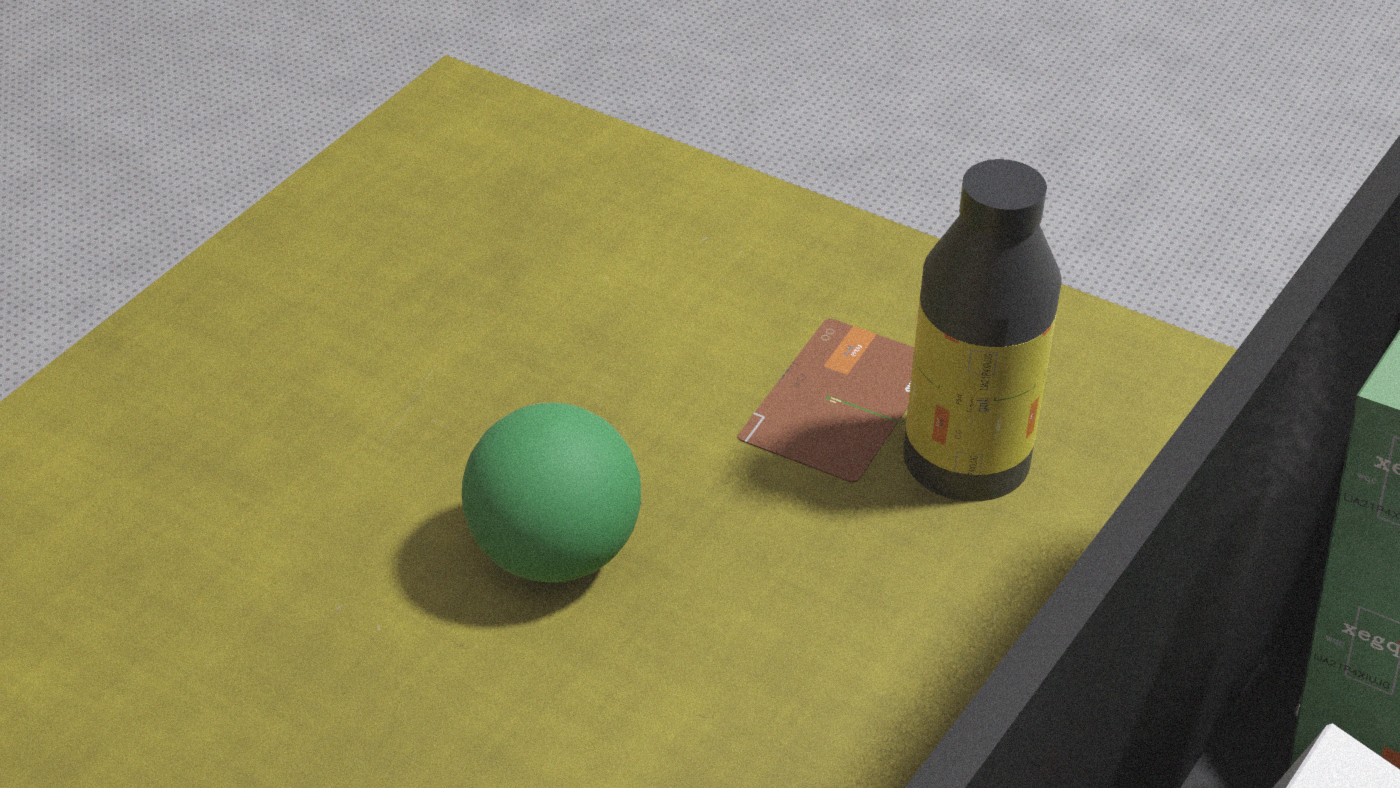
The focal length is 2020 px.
measured depth of the bottle at pixel (983,338):
29 inches
the ball at pixel (551,492) distance from viewpoint:
28 inches
closer to viewer the surface at (1206,740) vs the surface at (224,278):
The surface at (1206,740)
the surface at (1279,250) or the surface at (927,370) farther away:
The surface at (1279,250)
the bottle at pixel (983,338) to the card at pixel (835,401) dist:
4 inches
